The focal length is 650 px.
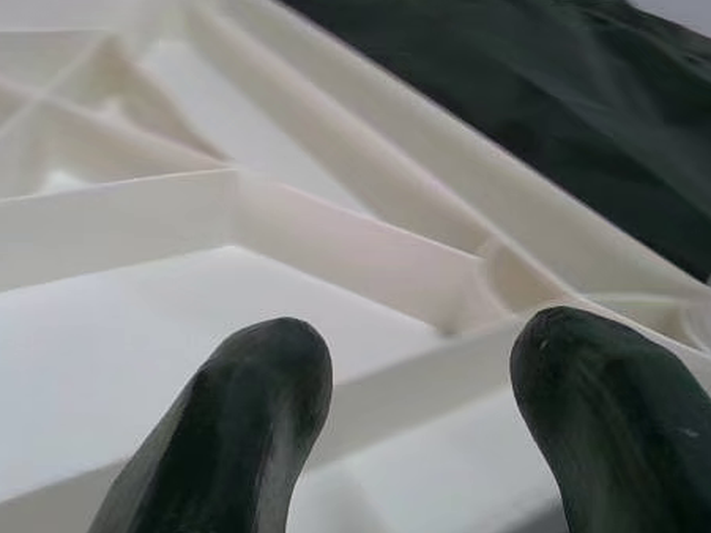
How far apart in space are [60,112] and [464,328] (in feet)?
0.618

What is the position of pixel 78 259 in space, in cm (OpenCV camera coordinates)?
(-9.5, -0.2, 22.1)

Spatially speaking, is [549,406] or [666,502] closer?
[666,502]

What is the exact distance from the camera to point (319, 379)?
9.2 cm

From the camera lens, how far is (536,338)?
9.4cm

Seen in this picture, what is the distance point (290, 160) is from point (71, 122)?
0.094 meters

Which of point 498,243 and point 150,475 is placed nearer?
point 150,475

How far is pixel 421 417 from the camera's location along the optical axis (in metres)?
0.171

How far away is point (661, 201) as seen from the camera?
318mm

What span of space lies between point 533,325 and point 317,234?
0.149 meters

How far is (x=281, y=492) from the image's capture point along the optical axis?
0.073 metres

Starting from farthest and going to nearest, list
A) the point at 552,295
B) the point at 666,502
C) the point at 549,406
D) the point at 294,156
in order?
the point at 294,156 > the point at 552,295 > the point at 549,406 > the point at 666,502

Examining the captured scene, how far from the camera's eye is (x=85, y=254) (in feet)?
0.727

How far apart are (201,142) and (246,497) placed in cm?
24.4

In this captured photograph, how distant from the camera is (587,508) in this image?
0.072 metres

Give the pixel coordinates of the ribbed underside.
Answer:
[95, 215]

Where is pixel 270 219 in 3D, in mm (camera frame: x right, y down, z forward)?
(-32, -17, 244)

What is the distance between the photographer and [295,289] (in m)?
0.236
